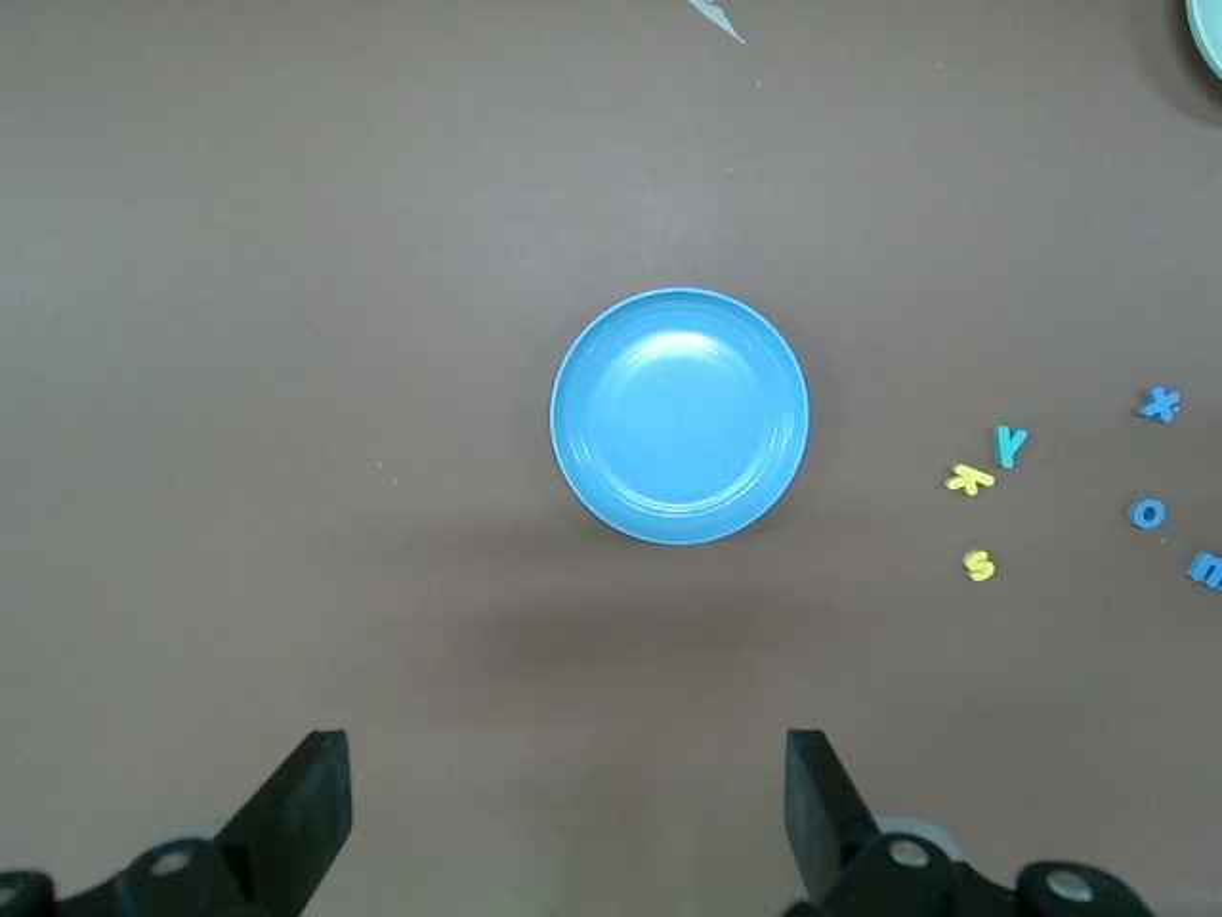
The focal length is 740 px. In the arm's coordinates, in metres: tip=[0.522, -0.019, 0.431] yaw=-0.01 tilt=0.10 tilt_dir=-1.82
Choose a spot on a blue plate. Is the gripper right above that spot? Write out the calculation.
Blue plate: at (680, 411)
Where the gripper would land: (617, 443)
Offset right in the image ≈ 0.050 m
Offset up in the image ≈ 0.024 m
Image right, in the arm's axes = (cos(yaw), sin(yaw)) = (cos(-0.01), sin(-0.01)) = (1.000, -0.010)
Image up, in the arm's axes = (-sin(yaw), cos(yaw)) = (0.010, 1.000)
Move = offset right × image right + offset up × image up = 0.050 × (1.000, -0.010) + 0.024 × (0.010, 1.000) = (0.050, 0.024) m
New position = tip + move = (0.522, -0.019) + (0.050, 0.024) = (0.572, 0.005) m
Length of the move = √(0.050² + 0.024²) = 0.055 m
Lined up (within 0.02 m)? 0.055 ≥ 0.02, so no
